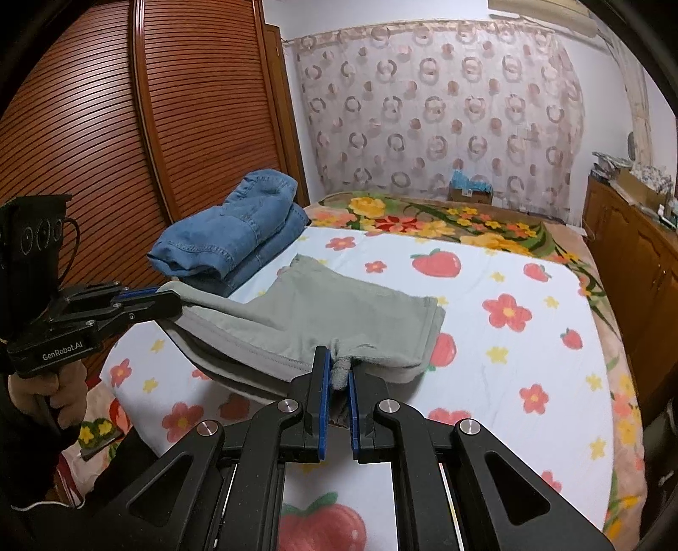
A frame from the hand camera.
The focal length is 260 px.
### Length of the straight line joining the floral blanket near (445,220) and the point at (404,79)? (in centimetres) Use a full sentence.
The segment joining the floral blanket near (445,220) and the point at (404,79) has a length of 125.7 centimetres.

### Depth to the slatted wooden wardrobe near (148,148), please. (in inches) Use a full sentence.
The slatted wooden wardrobe near (148,148) is at a depth of 27.4 inches.

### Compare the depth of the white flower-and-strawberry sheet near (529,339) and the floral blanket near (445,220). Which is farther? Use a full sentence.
As for the white flower-and-strawberry sheet near (529,339) and the floral blanket near (445,220), the farther away is the floral blanket.

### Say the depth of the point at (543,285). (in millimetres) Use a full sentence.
From where the picture was taken, the point at (543,285) is about 328 millimetres away.

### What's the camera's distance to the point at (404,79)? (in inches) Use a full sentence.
Relative to the camera, the point at (404,79) sits at a depth of 59.7 inches.

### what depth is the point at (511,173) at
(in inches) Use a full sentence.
From the lens, the point at (511,173) is about 62.2 inches away.

